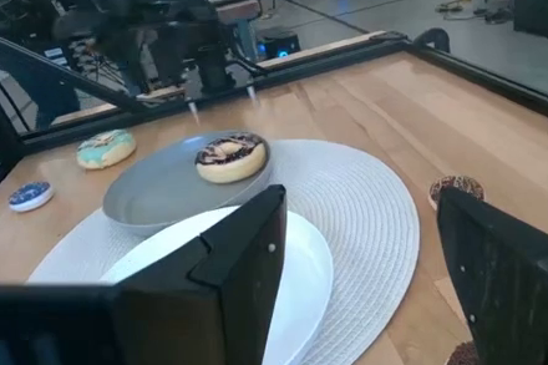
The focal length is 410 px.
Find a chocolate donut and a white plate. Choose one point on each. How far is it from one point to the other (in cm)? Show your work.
Chocolate donut: at (232, 158), depth ≈ 45.3 cm
White plate: at (307, 280), depth ≈ 30.4 cm
Gap in the image plane ≈ 12.5 cm
Depth gap = 45.3 − 30.4 = 14.9 cm
Total distance = √(gap in the image plane² + depth gap²) = √(12.5² + 14.9²) = 19.4 cm
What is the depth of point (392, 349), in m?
0.26
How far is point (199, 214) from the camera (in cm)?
38.0
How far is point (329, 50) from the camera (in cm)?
82.4
